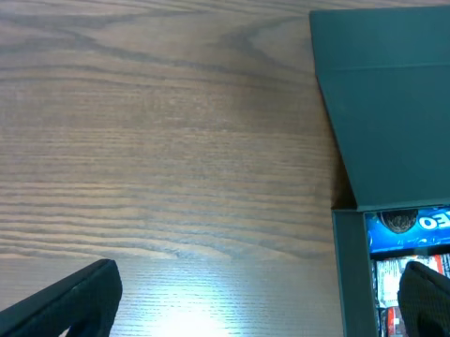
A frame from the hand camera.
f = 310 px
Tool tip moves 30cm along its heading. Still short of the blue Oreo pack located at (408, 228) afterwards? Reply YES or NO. NO
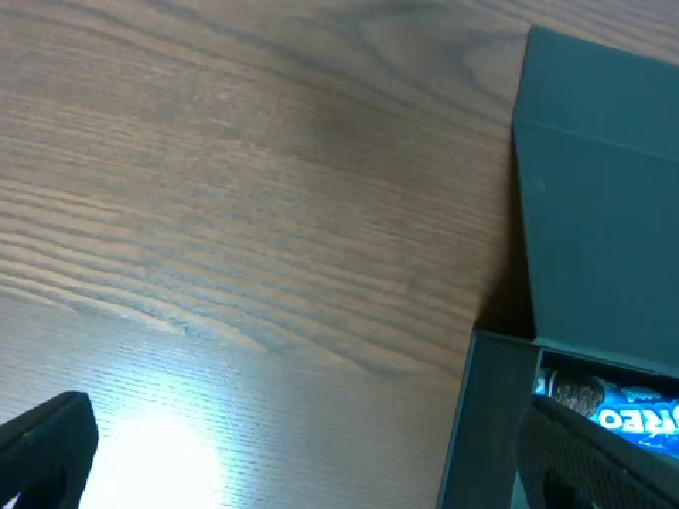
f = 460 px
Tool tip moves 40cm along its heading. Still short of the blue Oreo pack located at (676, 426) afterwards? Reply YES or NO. NO
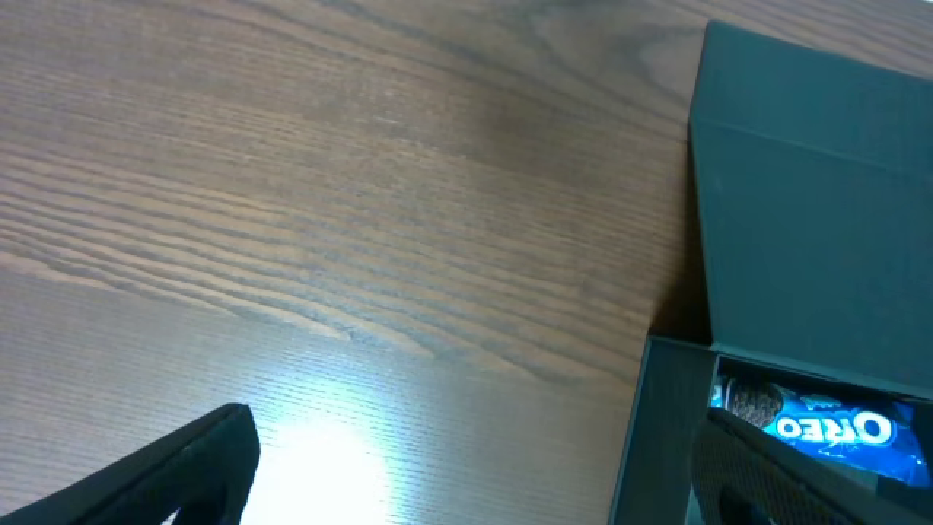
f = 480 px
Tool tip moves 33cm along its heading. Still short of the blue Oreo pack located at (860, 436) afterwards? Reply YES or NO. NO
